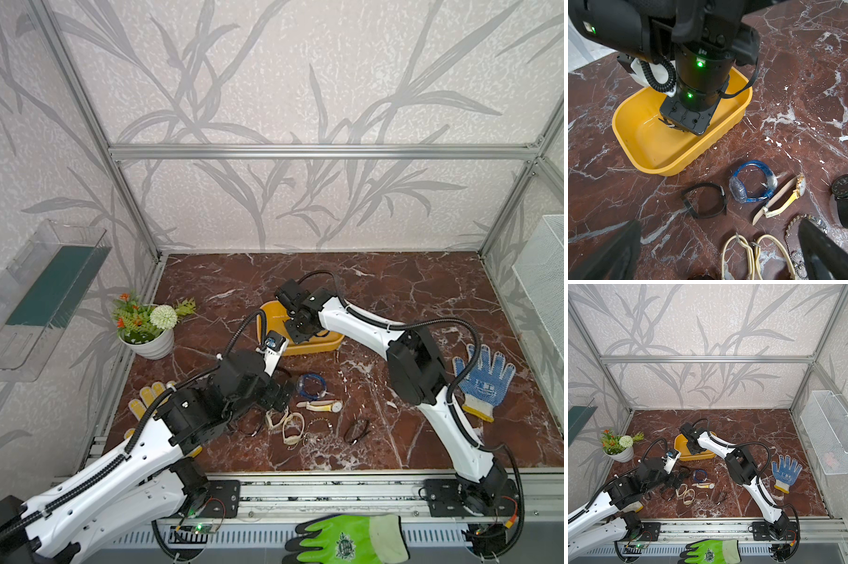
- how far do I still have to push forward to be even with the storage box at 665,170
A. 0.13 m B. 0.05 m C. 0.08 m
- A. 0.13 m
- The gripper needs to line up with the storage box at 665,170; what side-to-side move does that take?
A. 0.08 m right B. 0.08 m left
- B. 0.08 m left
